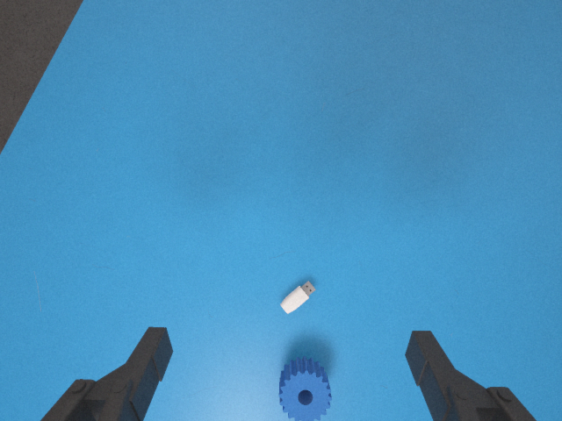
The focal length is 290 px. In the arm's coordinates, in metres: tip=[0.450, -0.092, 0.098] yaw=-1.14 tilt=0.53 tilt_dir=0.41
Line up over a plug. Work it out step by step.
Plug: at (298, 297)
Going straight down, the gripper lands at: (287, 300)
Offset right in the image ≈ 0.008 m
Offset up in the image ≈ 0.002 m
Image right, in the arm's axes = (cos(yaw), sin(yaw)) = (cos(-1.14), sin(-1.14)) = (0.418, -0.909)
Image up, in the arm's axes = (-sin(yaw), cos(yaw)) = (0.909, 0.418)
Move = offset right · image right + offset up · image up = 0.008 · (0.418, -0.909) + 0.002 · (0.909, 0.418) = (0.005, -0.006) m
Goal = tip + move = (0.450, -0.092) + (0.005, -0.006) = (0.455, -0.098) m
Length of the move = √(0.005² + (-0.006)²) = 0.008 m
Lined up before moving (within 0.02 m)? 0.008 < 0.02, so yes
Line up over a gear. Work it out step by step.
Gear: at (304, 380)
Going straight down, the gripper lands at: (287, 300)
Offset right in the image ≈ 0.011 m
Offset up in the image ≈ -0.046 m
Image right, in the arm's axes = (cos(yaw), sin(yaw)) = (cos(-1.14), sin(-1.14)) = (0.418, -0.909)
Image up, in the arm's axes = (-sin(yaw), cos(yaw)) = (0.909, 0.418)
Move = offset right · image right + offset up · image up = 0.011 · (0.418, -0.909) + (-0.046) · (0.909, 0.418) = (-0.037, -0.029) m
Goal = tip + move = (0.450, -0.092) + (-0.037, -0.029) = (0.413, -0.121) m
Length of the move = √((-0.037)² + (-0.029)²) = 0.047 m
Lined up before moving (within 0.02 m)? 0.047 ≥ 0.02, so no
